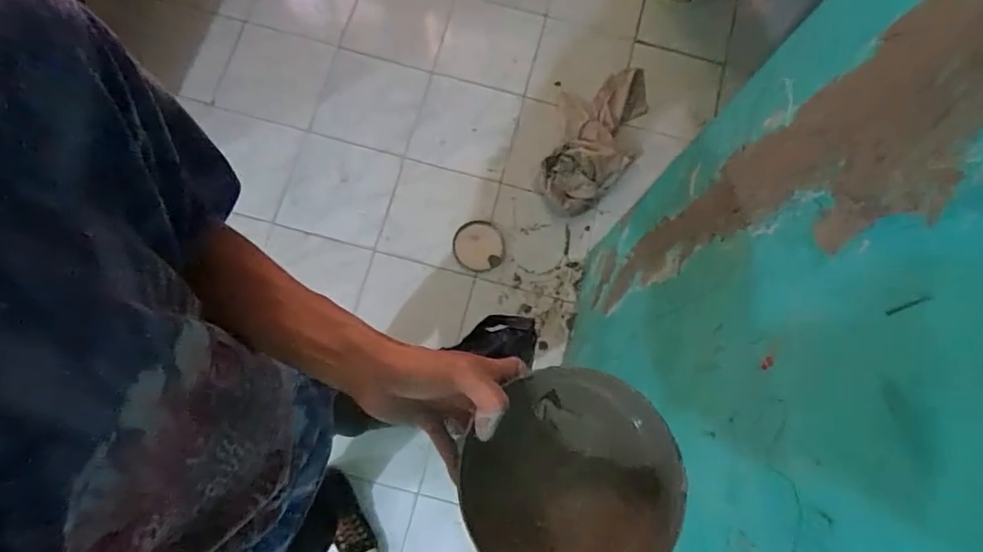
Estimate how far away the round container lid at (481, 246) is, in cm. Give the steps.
Edge pixels: (452, 246), (505, 246)
Actual size: about 15.3 cm
Size in the image = 505 - 452 = 53 px
Focal length: about 520 px
Distance = focal length * actual size / size in the image = 520 * 15.3 / 53 = 150.1 cm
